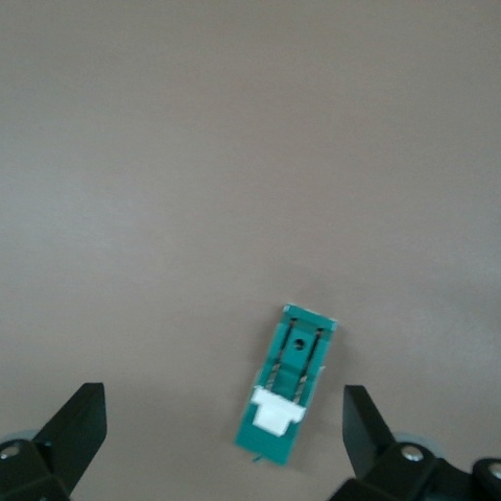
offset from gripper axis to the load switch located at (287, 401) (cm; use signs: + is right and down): [3.9, 6.0]
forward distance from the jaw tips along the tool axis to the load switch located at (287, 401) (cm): 13.5
